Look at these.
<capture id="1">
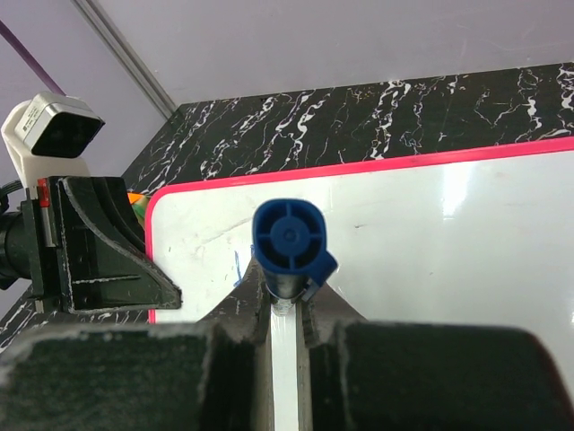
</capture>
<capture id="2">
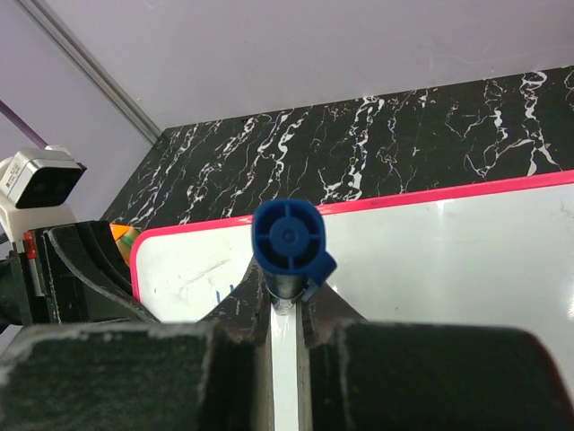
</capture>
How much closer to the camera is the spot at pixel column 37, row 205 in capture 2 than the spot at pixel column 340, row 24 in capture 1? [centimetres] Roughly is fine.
24 cm.
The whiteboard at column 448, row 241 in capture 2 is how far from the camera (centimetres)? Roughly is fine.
About 18 cm.
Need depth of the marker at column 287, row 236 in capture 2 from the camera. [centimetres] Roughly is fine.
About 6 cm.
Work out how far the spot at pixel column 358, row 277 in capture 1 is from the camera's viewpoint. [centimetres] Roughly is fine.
About 20 cm.
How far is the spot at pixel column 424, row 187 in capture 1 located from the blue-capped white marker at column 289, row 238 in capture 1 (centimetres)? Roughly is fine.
About 14 cm.
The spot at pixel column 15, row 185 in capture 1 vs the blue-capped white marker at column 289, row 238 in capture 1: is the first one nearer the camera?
No.
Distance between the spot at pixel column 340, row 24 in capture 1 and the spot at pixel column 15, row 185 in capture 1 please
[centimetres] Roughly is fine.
About 46 cm.
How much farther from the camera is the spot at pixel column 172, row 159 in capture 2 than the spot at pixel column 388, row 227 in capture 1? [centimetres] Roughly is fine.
53 cm.
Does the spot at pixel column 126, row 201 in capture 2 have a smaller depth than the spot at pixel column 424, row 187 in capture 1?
No.
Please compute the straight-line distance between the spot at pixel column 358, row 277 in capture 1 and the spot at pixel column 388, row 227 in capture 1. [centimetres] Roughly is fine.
About 3 cm.
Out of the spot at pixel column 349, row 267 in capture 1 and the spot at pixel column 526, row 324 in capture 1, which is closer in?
The spot at pixel column 526, row 324 in capture 1.
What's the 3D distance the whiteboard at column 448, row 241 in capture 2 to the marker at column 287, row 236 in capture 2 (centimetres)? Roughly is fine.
About 15 cm.
